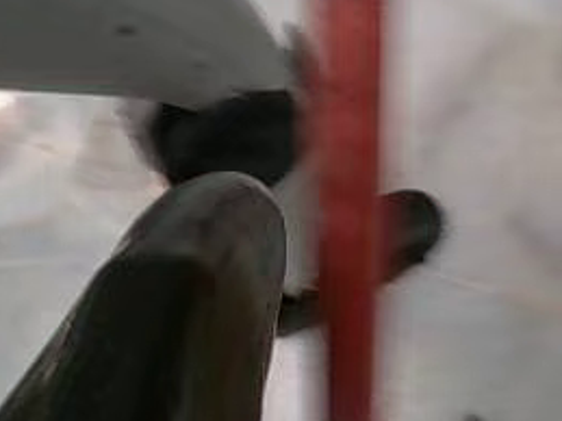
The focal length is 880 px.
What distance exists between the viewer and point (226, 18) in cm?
39.8

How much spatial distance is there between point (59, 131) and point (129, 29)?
24.00 inches

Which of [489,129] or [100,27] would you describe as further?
[489,129]

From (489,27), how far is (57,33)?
0.522 meters

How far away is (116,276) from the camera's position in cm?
7.6

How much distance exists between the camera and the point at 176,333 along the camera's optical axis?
0.224 ft

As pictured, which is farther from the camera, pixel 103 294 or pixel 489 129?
pixel 489 129

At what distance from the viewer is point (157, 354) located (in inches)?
2.61

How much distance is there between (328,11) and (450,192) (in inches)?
25.59

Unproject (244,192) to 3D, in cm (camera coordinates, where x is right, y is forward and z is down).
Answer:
(-0.4, 11.0, -0.2)

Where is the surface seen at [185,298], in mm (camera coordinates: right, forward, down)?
(-7, 72, 7)

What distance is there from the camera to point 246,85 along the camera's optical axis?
433mm

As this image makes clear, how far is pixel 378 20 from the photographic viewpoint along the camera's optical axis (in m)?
0.110

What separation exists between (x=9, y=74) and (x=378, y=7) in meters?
0.267

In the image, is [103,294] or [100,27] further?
[100,27]

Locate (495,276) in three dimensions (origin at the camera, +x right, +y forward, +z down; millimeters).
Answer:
(179, 704, 55)

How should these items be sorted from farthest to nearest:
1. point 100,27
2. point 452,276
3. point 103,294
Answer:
point 452,276 > point 100,27 > point 103,294

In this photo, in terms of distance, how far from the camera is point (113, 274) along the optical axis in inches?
3.00

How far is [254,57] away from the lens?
42.5 centimetres

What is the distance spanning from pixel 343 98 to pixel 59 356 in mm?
52

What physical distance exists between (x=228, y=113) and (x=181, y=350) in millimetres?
375

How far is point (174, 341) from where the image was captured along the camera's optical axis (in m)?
0.068

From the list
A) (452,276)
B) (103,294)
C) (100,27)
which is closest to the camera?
(103,294)
